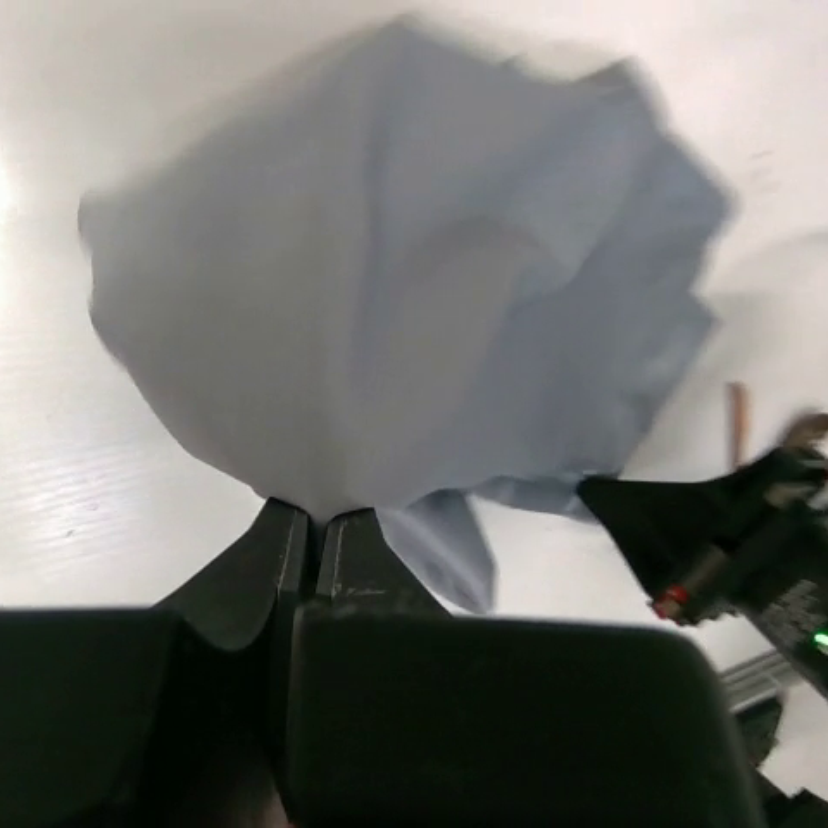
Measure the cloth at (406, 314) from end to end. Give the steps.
True size ~ 28.3 cm
Edge pixels: (207, 461), (663, 126)
Apparent size = sqrt((663 - 207)**2 + (461 - 126)**2) = 566 px
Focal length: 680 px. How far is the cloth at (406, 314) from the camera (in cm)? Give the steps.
Depth = focal length * true size / apparent size = 680 * 28.3 / 566 = 34.0 cm
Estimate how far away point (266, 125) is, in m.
0.264
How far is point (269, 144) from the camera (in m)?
0.266
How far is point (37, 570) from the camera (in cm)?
29.2
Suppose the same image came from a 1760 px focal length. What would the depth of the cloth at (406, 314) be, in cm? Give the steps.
Depth = focal length * true size / apparent size = 1760 * 28.3 / 566 = 88.0 cm
